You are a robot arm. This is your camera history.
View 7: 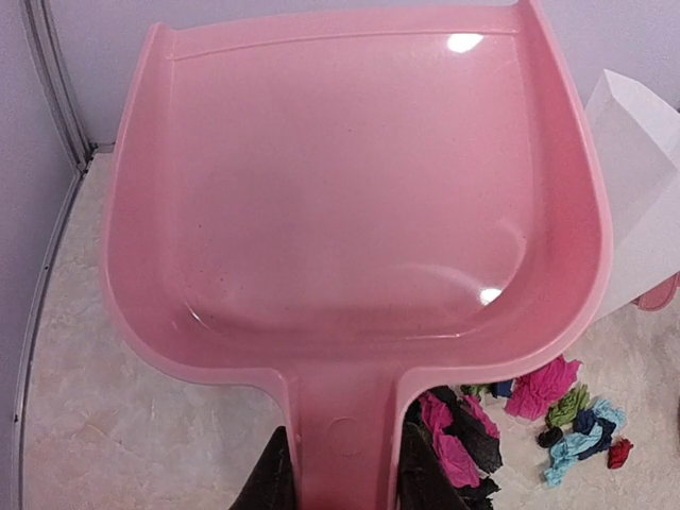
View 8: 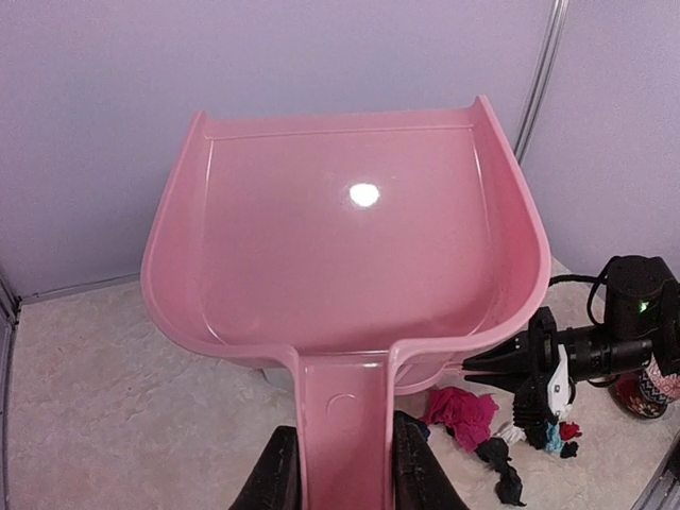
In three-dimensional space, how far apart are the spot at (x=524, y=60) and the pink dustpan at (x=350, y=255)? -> It comes to 0.869 m.
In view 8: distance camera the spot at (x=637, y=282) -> About 0.265 m.
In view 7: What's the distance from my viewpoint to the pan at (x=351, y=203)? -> Its depth is about 0.116 m.
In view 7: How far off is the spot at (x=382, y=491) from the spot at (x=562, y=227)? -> About 0.086 m.
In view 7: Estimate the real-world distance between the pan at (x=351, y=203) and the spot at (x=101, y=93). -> Roughly 0.541 m in a straight line.
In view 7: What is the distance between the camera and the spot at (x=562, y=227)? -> About 0.097 m.
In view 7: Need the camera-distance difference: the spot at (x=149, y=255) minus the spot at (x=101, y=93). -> I'd say -0.336 m.
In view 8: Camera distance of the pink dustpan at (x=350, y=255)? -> The camera is 0.145 m from the pink dustpan at (x=350, y=255).
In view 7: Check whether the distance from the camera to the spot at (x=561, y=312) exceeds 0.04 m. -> Yes
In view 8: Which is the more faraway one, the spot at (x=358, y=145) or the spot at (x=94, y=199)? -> The spot at (x=94, y=199), I'd say.
